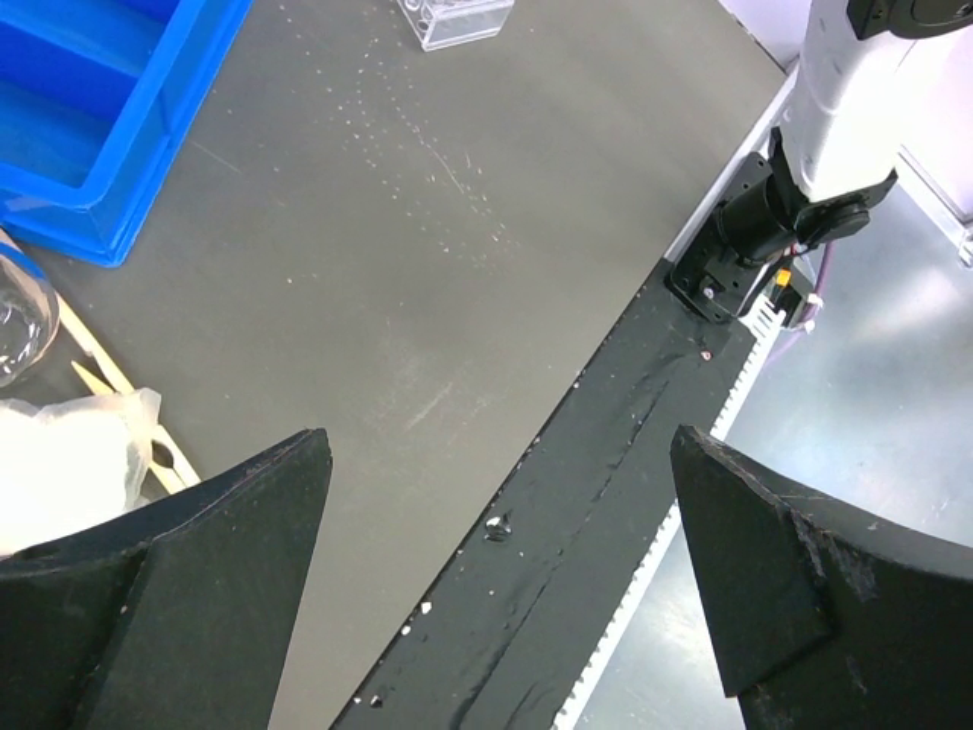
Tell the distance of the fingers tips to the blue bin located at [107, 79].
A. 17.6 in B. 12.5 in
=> B.
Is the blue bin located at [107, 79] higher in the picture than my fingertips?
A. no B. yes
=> B.
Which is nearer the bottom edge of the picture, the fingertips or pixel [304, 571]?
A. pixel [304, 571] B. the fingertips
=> A.
